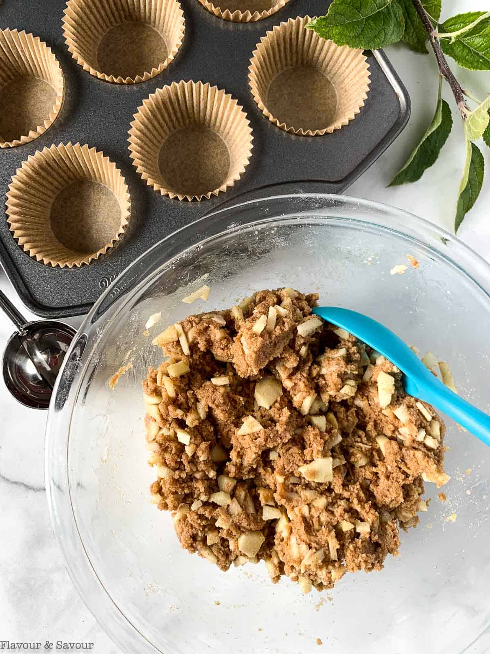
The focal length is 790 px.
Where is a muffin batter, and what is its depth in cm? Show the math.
Position in the image: (287, 443)
Edges: (156, 338), (404, 529)
Size in pixels = √((404 − 156)² + (529 − 338)²) = 313 px
Actual size ≈ 15.0 cm
Distance from the camera = focal length × actual size / size in pixels = 790 × 15.0 / 313 = 37.9 cm
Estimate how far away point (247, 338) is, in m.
0.37
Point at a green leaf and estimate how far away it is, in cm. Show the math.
Position in the image: (427, 146)
Edges: (398, 185), (448, 105)
Size in pixels = √((448 − 398)² + (185 − 105)²) = 94 px
Actual size ≈ 5.4 cm
Distance from the camera = focal length × actual size / size in pixels = 790 × 5.4 / 94 = 45.4 cm
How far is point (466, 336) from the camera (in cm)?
41.4
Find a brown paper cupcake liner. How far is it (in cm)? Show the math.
Position in the image: (68, 205)
Edges: (22, 247), (112, 162)
Size in pixels = √((112 − 22)² + (247 − 162)²) = 124 px
Actual size ≈ 7.3 cm
Distance from the camera = focal length × actual size / size in pixels = 790 × 7.3 / 124 = 46.5 cm
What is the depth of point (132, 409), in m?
0.41
